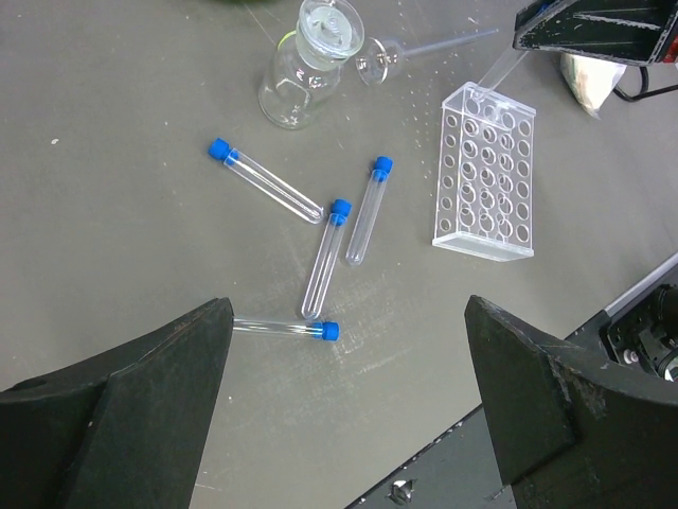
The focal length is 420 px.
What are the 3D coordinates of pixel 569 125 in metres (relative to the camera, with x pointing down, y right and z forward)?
(-0.136, 0.236, 0.430)

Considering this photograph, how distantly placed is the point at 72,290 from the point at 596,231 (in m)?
0.456

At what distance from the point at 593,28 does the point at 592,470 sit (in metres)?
0.273

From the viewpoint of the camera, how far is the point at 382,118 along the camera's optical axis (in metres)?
0.336

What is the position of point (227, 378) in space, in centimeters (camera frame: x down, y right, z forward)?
(7.6, -7.3, 25.7)

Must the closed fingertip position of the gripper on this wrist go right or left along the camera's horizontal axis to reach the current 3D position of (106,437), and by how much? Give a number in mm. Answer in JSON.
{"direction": "left", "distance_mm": 44}

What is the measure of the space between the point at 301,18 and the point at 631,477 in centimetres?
23.0

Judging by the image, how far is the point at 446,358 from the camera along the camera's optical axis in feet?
1.064

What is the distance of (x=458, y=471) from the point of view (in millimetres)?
310

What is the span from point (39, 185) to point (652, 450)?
287 millimetres

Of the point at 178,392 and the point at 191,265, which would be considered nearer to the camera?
the point at 178,392

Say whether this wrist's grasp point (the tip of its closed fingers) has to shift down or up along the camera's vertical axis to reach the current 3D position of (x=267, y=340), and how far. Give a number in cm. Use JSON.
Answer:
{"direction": "down", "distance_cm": 3.7}

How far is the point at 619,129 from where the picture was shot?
0.465 metres

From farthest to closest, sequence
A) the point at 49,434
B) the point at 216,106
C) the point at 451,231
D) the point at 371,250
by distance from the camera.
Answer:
the point at 451,231
the point at 371,250
the point at 216,106
the point at 49,434

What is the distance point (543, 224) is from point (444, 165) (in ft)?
0.395

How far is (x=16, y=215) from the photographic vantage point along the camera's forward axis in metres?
0.226

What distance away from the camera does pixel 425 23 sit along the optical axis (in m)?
0.372

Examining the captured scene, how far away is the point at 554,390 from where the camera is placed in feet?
0.276

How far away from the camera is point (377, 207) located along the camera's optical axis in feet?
1.038

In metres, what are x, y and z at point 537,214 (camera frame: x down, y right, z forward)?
(-0.038, 0.183, 0.390)

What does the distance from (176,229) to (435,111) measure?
0.778ft

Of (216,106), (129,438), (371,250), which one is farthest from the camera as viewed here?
(371,250)

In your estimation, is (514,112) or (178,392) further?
(514,112)

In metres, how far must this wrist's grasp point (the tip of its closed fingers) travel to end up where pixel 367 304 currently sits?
0.157

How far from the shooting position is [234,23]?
297 mm

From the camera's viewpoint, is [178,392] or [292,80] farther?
[292,80]

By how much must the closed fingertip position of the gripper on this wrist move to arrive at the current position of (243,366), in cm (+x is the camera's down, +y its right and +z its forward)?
(5.1, -6.5, 11.3)
